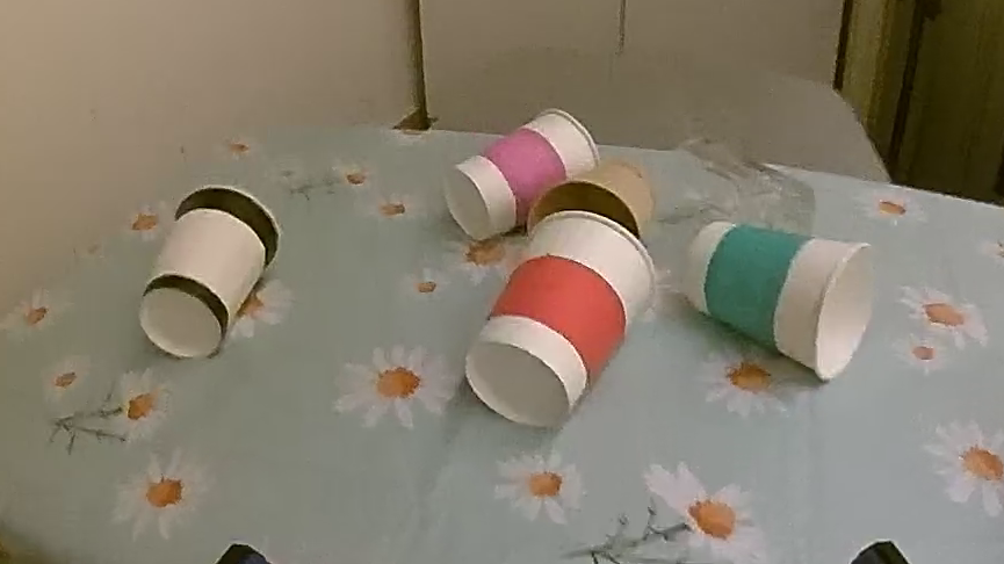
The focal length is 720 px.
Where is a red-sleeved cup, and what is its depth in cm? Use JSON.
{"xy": [566, 306], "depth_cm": 32.1}
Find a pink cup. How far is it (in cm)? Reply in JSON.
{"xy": [490, 192], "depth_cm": 44.7}
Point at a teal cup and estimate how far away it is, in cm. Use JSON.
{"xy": [799, 296], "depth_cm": 33.5}
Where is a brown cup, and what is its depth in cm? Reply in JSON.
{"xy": [612, 192], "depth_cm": 39.6}
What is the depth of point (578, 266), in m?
0.33
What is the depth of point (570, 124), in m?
0.48
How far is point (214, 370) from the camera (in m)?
0.37
